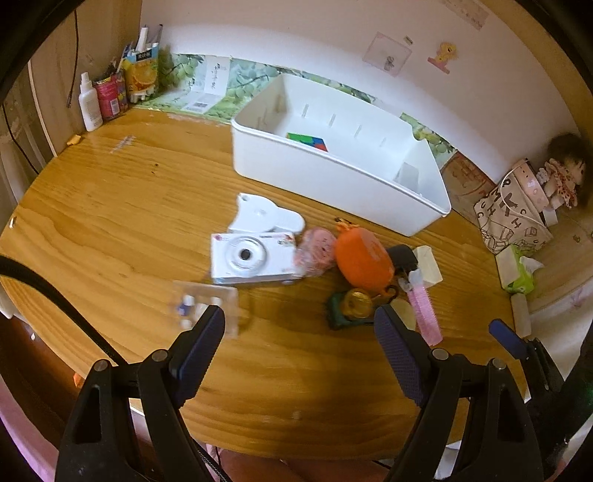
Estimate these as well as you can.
### What's the distance from my viewpoint to the spot at (x=282, y=379) in cm? Just the number.
19.3

### From this vantage point, how far off is the spot at (x=145, y=179) in cm? Just the number.
25.7

### If I drew a straight line from the spot at (x=170, y=304) to the spot at (x=282, y=379), how long would it be in cm? Just the number.
13.2

### Which is farther from the spot the photo was taken from, the spot at (x=403, y=350) or the spot at (x=237, y=96)?
spot at (x=237, y=96)

### Let me know the depth of the spot at (x=170, y=304). I need it in cm. Just the number.
19.7

### Taking depth into account, what's the distance between the spot at (x=237, y=96) and the spot at (x=198, y=402) in cm? Just the number.
53.0

### Which of the spot at (x=198, y=402) and the spot at (x=117, y=166) is at the front, depth-wise?
spot at (x=198, y=402)

